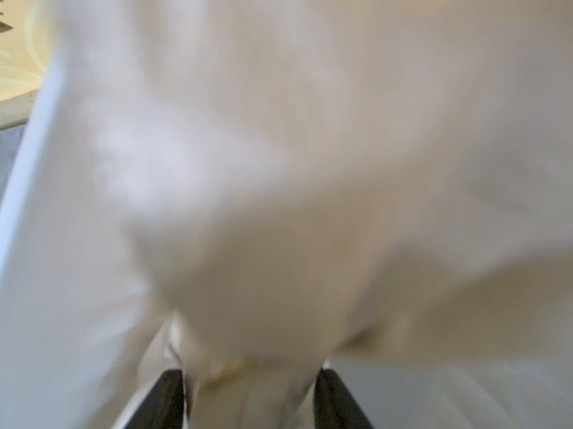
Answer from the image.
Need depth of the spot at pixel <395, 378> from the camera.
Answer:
183 millimetres
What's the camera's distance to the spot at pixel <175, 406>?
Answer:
81 millimetres
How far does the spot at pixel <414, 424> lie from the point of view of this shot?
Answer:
183 millimetres
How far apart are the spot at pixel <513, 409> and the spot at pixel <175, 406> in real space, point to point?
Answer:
178 millimetres
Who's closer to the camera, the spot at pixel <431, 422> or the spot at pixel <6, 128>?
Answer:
the spot at pixel <431, 422>
